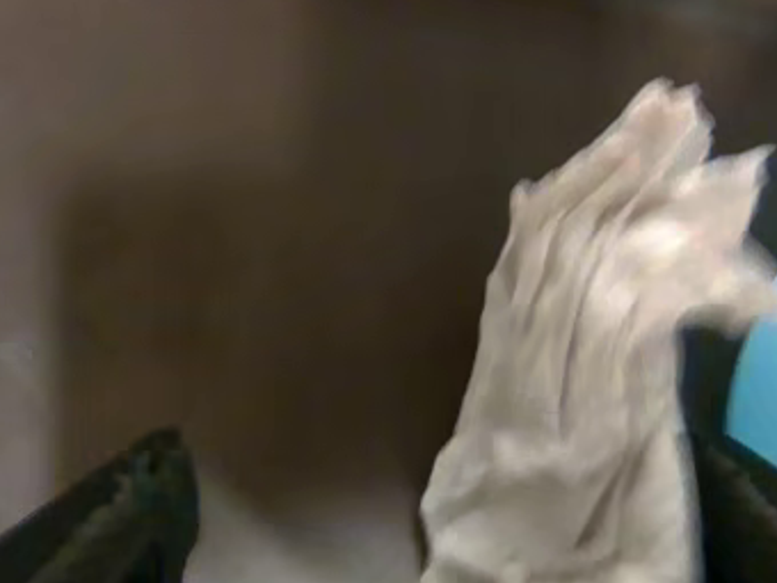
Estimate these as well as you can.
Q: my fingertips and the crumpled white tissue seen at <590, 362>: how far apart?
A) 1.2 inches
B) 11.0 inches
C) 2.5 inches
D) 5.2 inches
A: A)
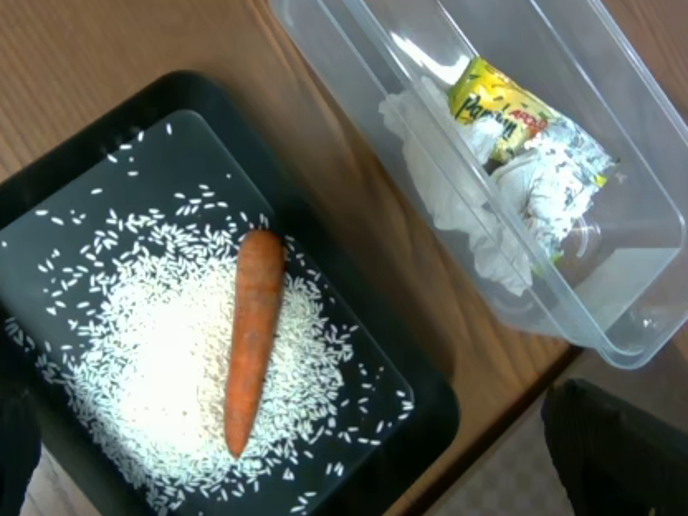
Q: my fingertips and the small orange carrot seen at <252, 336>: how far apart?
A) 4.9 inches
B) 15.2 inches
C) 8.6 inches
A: C)
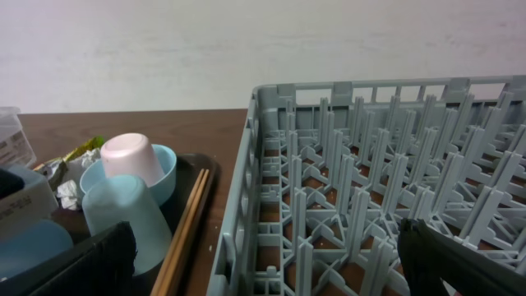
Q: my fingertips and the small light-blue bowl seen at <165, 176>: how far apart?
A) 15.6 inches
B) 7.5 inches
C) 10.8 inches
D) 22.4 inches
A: C)
